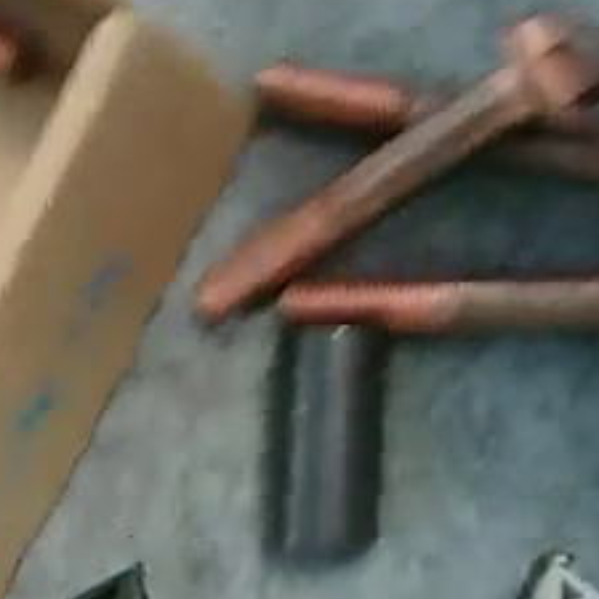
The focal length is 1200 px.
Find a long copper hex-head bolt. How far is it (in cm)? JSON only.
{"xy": [547, 78], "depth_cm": 16.7}
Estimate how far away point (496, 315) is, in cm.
18.5
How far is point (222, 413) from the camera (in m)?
0.21
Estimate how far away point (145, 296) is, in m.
0.21
